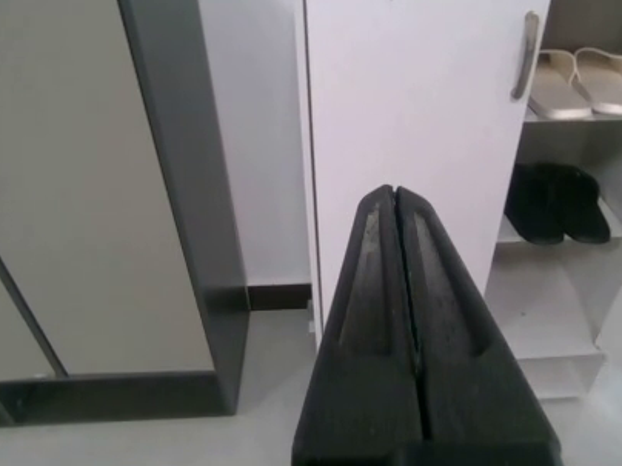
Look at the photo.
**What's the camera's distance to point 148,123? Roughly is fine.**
Approximately 21 in.

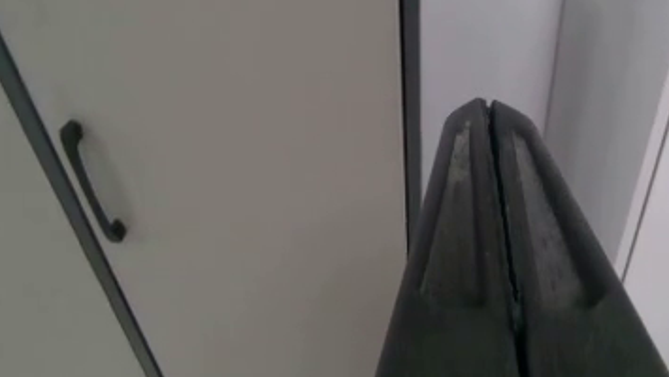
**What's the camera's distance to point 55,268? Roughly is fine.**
Approximately 20 in.

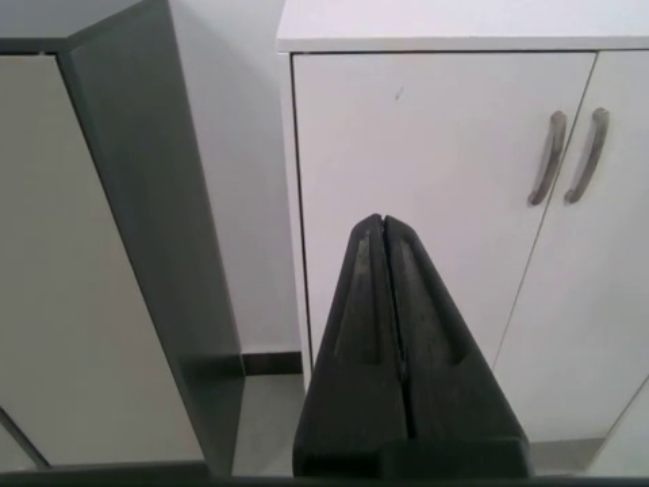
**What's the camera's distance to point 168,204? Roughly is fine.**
Approximately 20 in.

